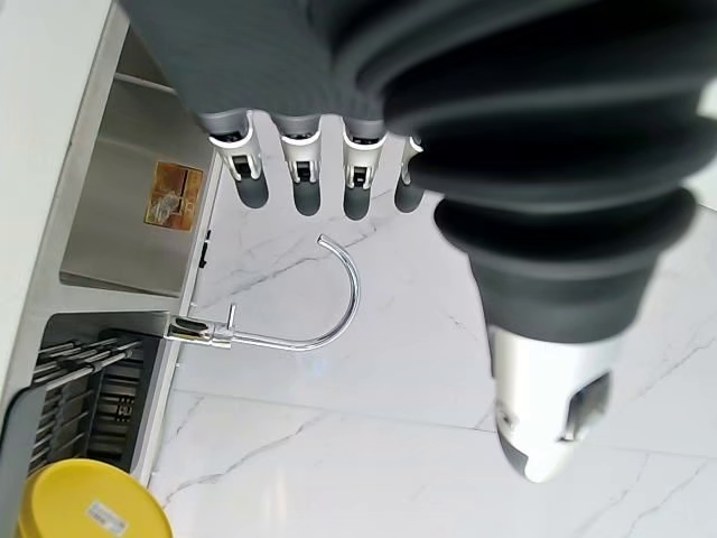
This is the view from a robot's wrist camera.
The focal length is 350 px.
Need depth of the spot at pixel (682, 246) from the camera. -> That's 102.6 centimeters.
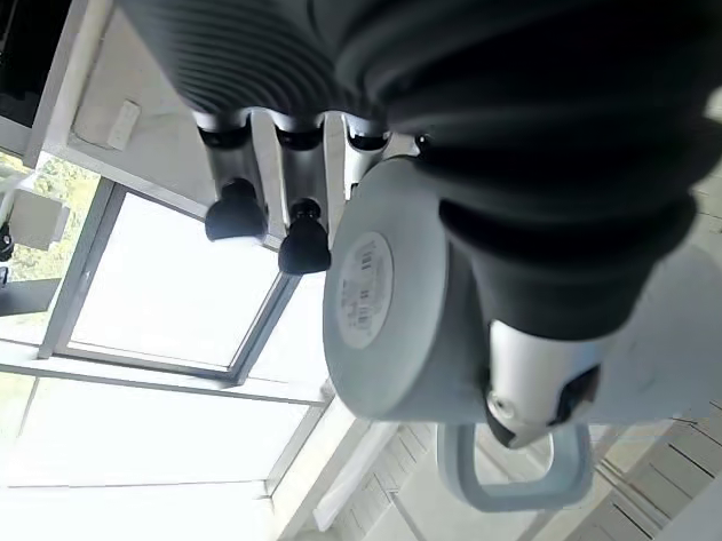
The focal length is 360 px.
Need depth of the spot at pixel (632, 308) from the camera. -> That's 6.8 centimeters.
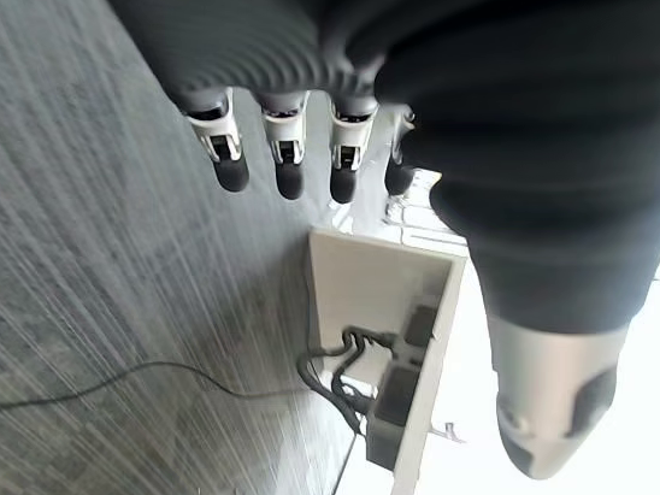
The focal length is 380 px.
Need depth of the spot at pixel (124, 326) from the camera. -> That's 89.1 centimeters.
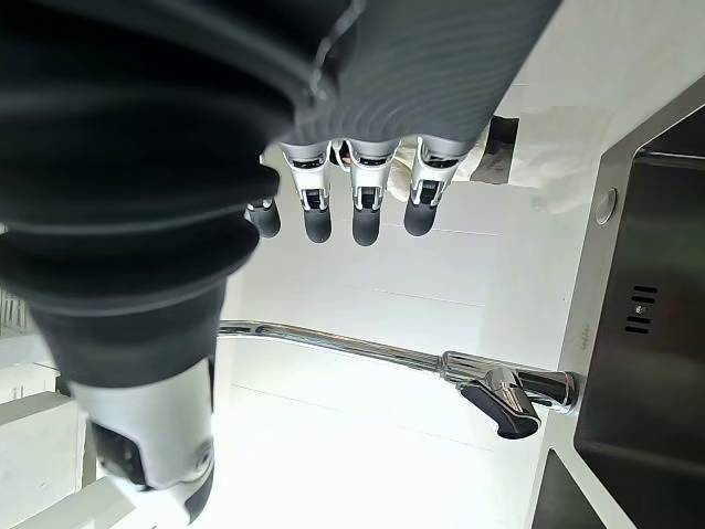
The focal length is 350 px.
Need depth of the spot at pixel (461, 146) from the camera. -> That's 9.9 centimeters.
